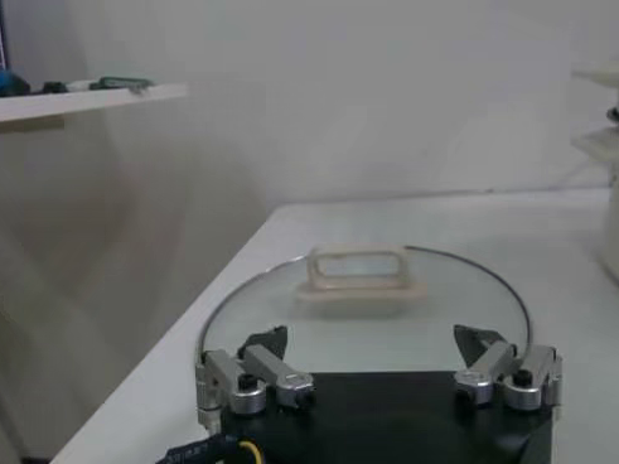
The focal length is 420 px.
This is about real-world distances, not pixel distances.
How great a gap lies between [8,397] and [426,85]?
1.16m

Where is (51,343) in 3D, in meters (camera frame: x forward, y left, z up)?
(0.951, 0.558, -0.243)

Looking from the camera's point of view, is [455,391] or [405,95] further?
[405,95]

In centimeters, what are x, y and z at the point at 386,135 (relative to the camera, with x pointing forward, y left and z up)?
(64.8, -12.3, 15.2)

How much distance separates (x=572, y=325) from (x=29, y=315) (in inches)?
40.09

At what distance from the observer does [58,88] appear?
0.59 meters

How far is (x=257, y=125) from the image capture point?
0.69m

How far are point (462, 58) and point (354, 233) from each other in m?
0.30

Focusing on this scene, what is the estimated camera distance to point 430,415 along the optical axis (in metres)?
0.14

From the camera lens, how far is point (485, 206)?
591 mm

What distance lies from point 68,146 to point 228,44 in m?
0.35

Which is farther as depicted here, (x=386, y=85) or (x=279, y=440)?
(x=386, y=85)

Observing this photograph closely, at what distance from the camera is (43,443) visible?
108.1cm

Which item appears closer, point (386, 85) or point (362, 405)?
point (362, 405)

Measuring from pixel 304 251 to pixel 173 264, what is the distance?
38.7cm

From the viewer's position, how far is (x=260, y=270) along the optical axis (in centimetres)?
48.5

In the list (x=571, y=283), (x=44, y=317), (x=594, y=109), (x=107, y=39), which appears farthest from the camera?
(x=44, y=317)

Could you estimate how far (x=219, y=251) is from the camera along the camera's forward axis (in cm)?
78.5

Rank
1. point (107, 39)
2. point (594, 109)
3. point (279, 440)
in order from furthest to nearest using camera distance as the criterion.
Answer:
point (107, 39), point (594, 109), point (279, 440)

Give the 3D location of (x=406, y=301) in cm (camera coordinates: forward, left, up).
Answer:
(37.7, -9.1, -6.5)

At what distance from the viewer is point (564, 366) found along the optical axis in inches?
10.82

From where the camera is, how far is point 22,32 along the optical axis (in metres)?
0.71

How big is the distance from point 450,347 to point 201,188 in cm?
55.3
